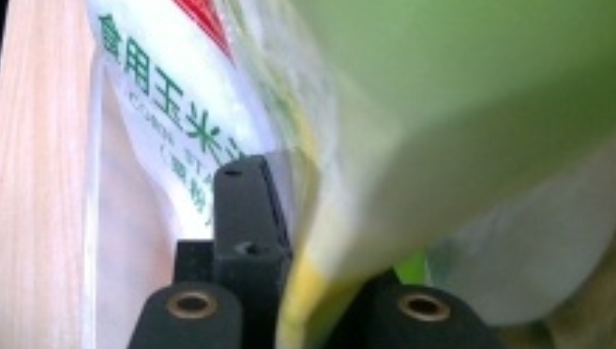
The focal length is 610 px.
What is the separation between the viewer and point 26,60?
29.9 centimetres

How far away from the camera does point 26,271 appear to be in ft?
0.79

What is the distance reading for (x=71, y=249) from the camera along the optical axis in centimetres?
24.4

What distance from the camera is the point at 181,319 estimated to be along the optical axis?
0.07 m

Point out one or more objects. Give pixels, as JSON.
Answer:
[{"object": "white pouch", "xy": [161, 74]}]

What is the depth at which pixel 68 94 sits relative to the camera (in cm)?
28.3

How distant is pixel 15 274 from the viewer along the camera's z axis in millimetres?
243

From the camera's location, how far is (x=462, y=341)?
6.8 cm

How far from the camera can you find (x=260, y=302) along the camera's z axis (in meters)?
0.08
